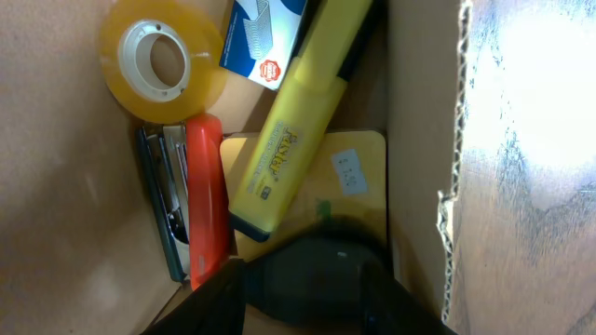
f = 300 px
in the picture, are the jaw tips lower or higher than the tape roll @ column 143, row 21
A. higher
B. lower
B
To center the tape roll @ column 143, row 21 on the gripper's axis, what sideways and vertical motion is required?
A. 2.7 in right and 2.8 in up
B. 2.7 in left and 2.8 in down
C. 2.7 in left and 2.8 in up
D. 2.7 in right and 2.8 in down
C
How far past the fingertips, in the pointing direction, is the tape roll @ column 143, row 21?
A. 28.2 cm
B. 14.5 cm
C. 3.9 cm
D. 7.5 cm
D
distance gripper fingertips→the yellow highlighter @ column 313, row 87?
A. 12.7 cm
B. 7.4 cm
B
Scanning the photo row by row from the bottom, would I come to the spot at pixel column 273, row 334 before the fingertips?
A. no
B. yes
B
